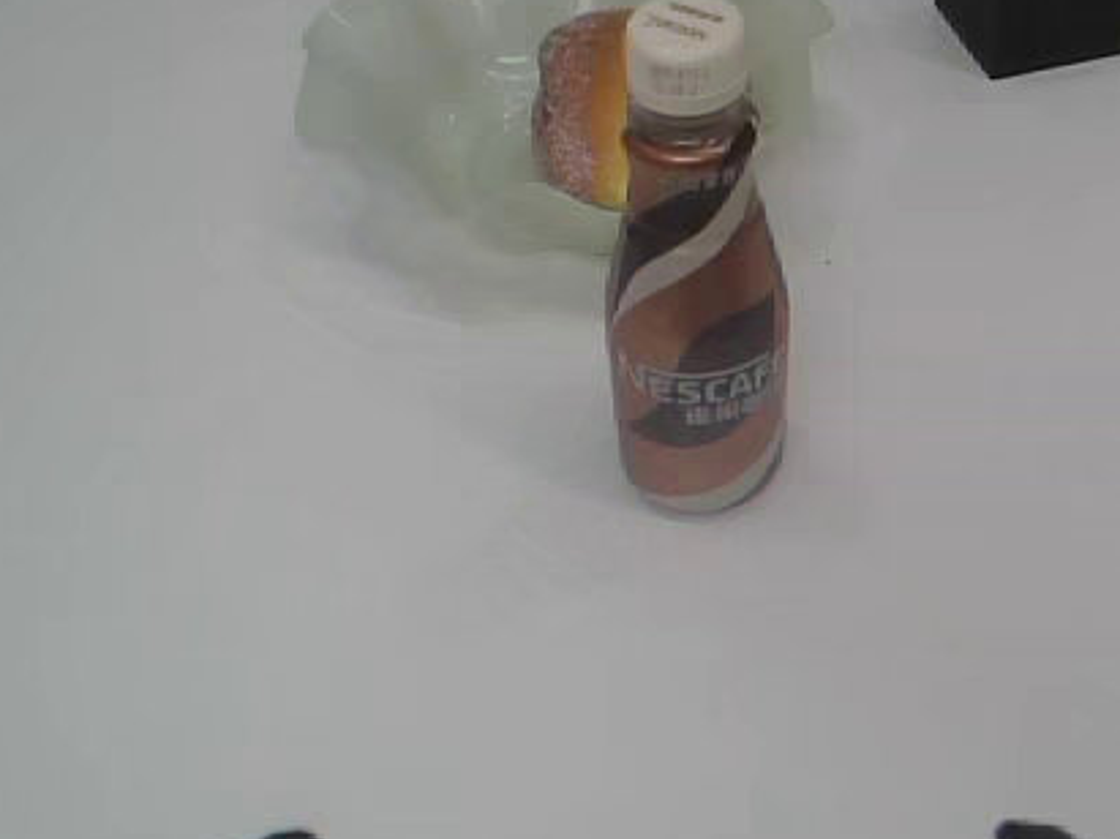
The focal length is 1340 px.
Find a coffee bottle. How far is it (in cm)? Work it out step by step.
Pixel: (698, 290)
Opposite edges: (617, 253), (775, 253)
Apparent size = 775 - 617 = 158 px
True size ~ 4.6 cm
Depth = focal length * true size / apparent size = 1340 * 4.6 / 158 = 39.0 cm
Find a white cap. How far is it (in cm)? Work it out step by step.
Pixel: (685, 36)
Opposite edges: (628, 54), (742, 54)
Apparent size = 742 - 628 = 114 px
True size ~ 2.9 cm
Depth = focal length * true size / apparent size = 1340 * 2.9 / 114 = 34.1 cm
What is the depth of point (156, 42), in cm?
67.0
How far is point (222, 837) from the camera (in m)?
0.390
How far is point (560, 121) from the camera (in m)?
0.523
